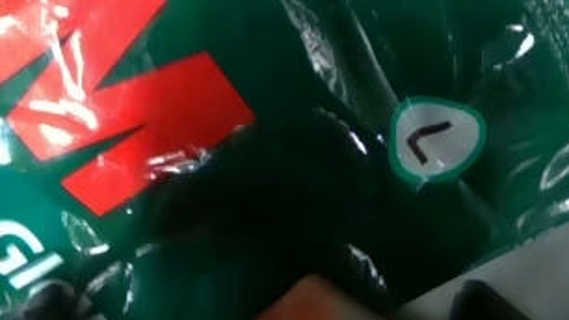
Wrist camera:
Report the point-to-point distance between point (305, 13) and point (460, 246). I need it in millimetres.
Answer: Taking depth into account, point (305, 13) and point (460, 246) are 43 mm apart.
If I drew a straight line from point (534, 291) to point (296, 274), how long would it be? I need it in millimetres.
Answer: The segment joining point (534, 291) and point (296, 274) has a length of 42 mm.
Relative to the camera, is point (305, 13) nearer than point (534, 291)?
Answer: yes
the depth at point (300, 30)? I need it in millimetres.
Answer: Looking through the camera, point (300, 30) is about 81 mm away.
Estimate the camera's range to point (10, 250). I need it in millimetres.
Answer: The scene depth at point (10, 250) is 90 mm.
Quick one: depth of point (238, 79)? I need it in millimetres.
Answer: From the lens, point (238, 79) is about 83 mm away.
Check whether the distance from the camera to point (296, 274) is below 39 mm.
Answer: no
